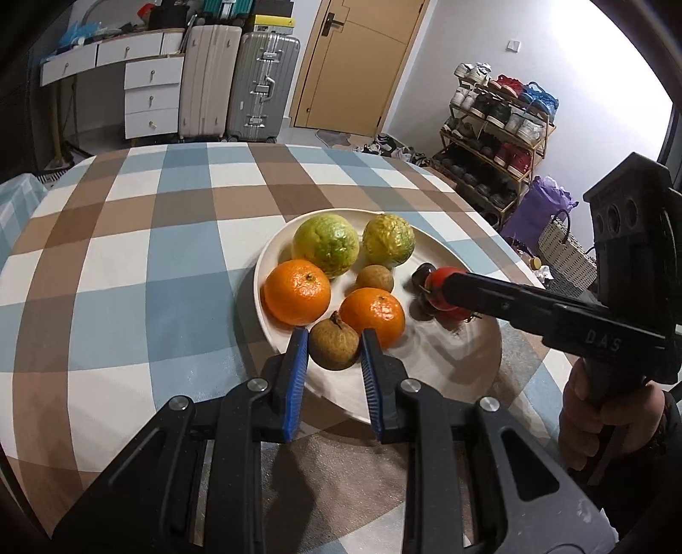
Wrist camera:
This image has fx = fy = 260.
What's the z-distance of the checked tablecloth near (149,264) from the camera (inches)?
7.8 inches
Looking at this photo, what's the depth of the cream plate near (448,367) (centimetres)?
20.5 centimetres
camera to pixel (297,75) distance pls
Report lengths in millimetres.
2116 millimetres
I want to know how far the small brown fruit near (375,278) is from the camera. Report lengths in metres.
0.220 metres
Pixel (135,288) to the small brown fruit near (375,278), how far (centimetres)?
20.9 centimetres
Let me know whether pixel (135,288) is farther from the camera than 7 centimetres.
Yes
